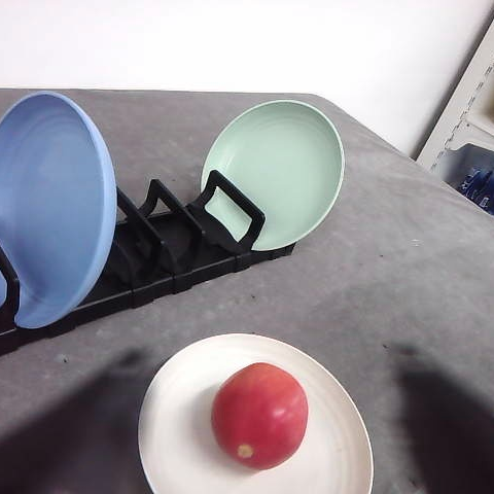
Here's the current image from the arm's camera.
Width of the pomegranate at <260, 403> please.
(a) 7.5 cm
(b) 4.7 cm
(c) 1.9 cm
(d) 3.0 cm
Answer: (a)
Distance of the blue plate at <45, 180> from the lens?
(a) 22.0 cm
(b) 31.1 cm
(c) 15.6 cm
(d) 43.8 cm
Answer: (d)
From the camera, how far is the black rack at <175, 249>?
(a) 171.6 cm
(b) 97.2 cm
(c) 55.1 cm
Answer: (c)
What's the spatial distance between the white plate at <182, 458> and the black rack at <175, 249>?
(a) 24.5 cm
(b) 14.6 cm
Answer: (a)
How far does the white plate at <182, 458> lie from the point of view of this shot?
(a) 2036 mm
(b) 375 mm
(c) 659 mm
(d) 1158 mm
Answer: (b)
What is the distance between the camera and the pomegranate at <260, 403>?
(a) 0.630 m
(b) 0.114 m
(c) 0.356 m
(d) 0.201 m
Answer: (c)
